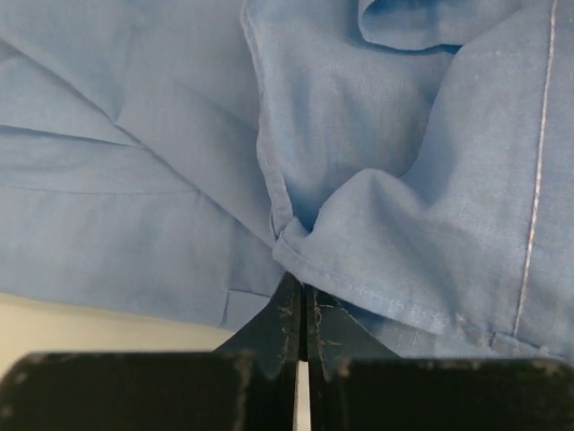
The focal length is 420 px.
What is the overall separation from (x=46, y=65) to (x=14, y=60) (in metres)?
0.022

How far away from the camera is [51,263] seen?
22.2 cm

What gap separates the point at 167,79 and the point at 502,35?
14.2 cm

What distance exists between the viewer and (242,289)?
20.1 centimetres

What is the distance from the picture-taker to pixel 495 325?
0.413ft

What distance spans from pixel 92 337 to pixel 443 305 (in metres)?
0.182

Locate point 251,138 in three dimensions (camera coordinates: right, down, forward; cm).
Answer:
(-1.6, -3.5, 19.5)

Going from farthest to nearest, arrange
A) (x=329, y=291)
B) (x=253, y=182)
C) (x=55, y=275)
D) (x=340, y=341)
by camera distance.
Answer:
(x=55, y=275) > (x=253, y=182) > (x=329, y=291) > (x=340, y=341)

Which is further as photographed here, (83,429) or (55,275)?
(55,275)

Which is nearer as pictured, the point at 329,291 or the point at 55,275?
the point at 329,291

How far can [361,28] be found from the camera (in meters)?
0.166

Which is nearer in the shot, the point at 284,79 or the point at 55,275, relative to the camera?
the point at 284,79

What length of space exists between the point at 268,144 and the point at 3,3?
0.151m

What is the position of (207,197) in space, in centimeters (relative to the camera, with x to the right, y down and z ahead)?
(-3.9, -0.9, 20.7)

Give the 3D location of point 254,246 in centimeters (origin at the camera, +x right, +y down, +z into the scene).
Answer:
(-1.5, 1.4, 20.0)

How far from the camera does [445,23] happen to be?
0.165 m

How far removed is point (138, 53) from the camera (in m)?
0.202

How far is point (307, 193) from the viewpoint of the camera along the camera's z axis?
0.525 ft

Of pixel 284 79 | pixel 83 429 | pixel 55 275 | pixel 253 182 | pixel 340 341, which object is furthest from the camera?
pixel 55 275

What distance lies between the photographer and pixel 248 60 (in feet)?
0.635

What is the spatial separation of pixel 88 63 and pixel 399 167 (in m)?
0.151

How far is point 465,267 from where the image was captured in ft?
0.411

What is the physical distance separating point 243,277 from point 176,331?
0.048 metres
